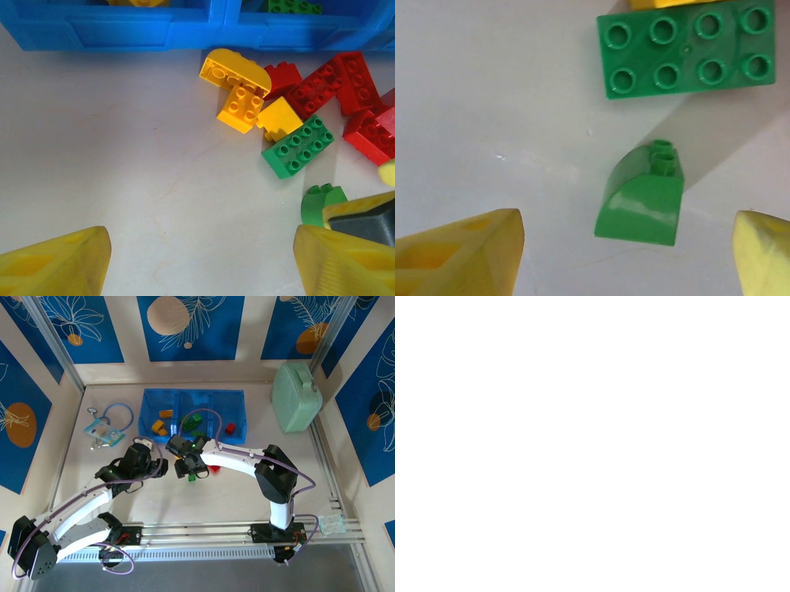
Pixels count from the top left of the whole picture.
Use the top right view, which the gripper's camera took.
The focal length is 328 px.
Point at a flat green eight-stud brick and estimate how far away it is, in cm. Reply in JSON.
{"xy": [684, 53], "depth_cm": 11.7}
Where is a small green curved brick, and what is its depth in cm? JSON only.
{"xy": [639, 196], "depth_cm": 12.1}
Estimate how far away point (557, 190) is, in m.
0.156
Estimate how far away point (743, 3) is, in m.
0.112
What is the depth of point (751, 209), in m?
0.152
